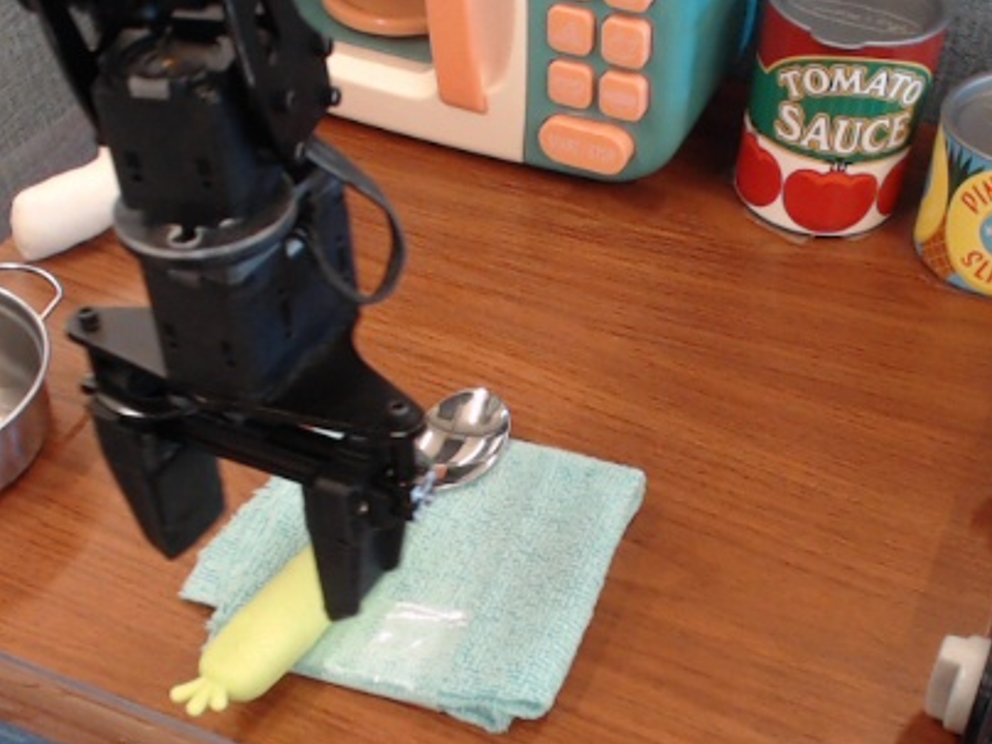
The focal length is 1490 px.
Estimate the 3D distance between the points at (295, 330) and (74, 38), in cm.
8.1
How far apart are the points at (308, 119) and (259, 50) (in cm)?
3.0
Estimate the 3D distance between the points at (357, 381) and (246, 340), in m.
0.029
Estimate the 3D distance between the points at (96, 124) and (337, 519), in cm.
10.4
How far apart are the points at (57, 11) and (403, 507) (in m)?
0.132
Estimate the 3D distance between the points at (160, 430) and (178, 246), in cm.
7.9
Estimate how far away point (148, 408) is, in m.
0.379
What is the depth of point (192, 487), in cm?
40.5
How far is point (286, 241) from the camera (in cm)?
34.0
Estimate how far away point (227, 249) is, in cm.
31.9
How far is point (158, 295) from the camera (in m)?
0.341
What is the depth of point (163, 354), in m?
0.354
